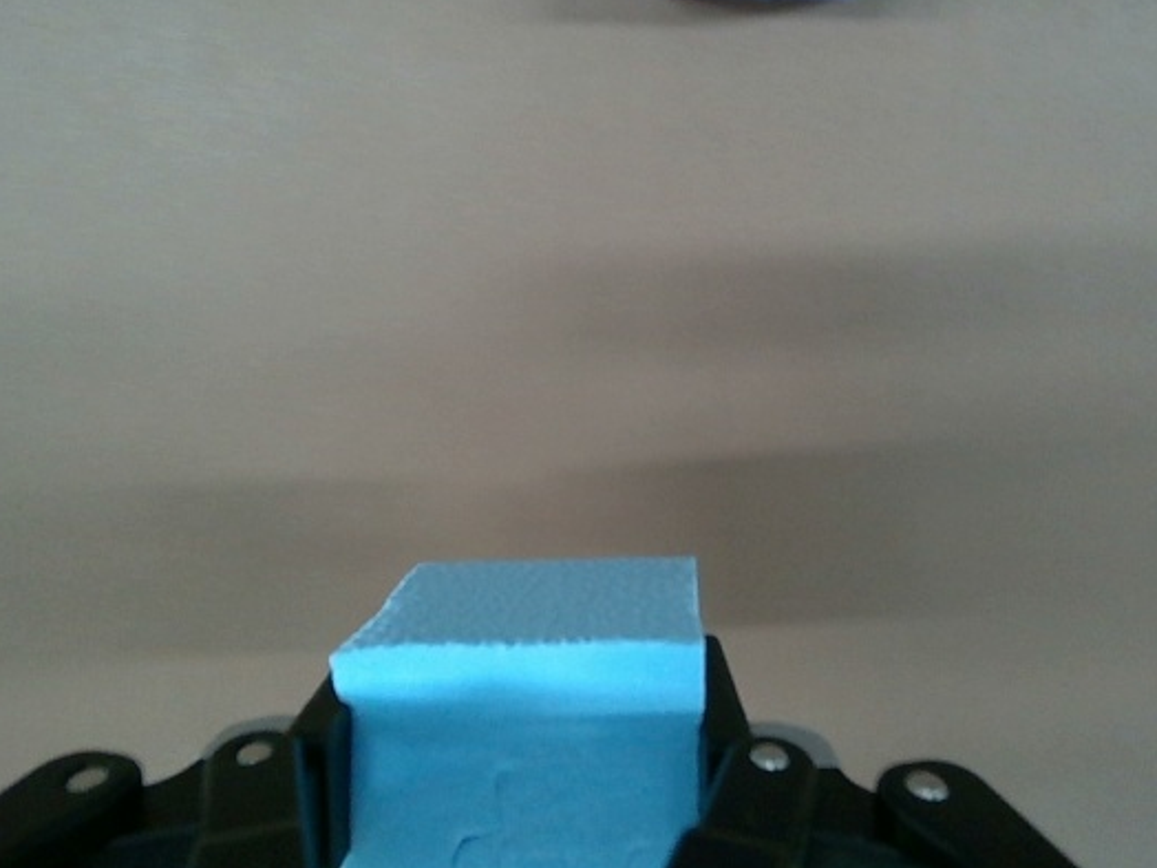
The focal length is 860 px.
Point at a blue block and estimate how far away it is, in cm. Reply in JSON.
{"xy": [528, 694], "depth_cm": 12.6}
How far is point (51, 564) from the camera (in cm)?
30.4
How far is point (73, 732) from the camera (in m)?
0.319
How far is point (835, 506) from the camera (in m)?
0.309
